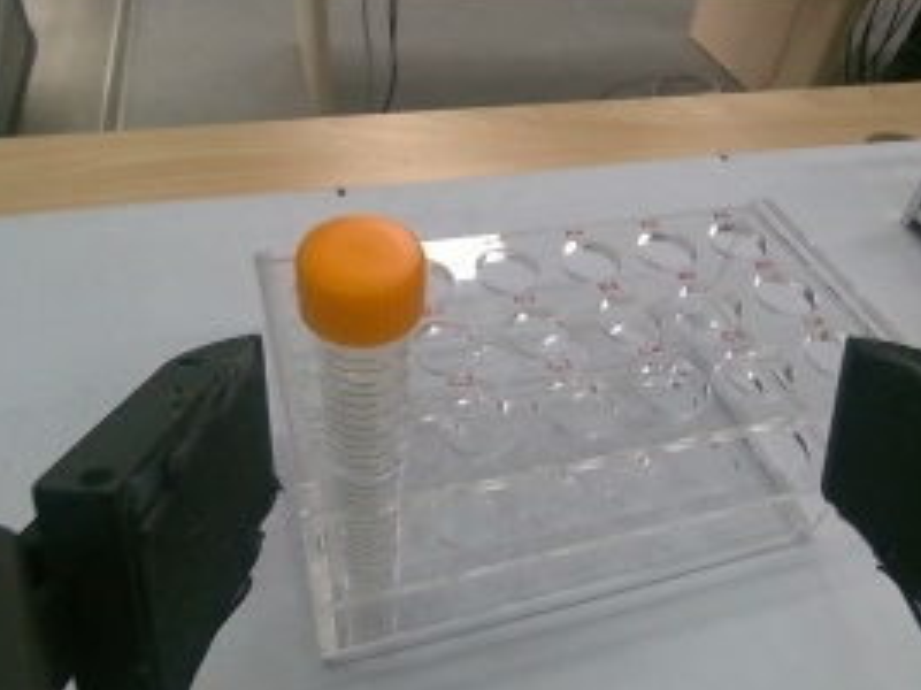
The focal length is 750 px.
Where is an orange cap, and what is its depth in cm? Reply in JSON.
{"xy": [357, 257], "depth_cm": 11.7}
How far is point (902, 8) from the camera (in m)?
1.661
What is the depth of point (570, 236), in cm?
21.1
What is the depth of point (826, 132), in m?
0.464
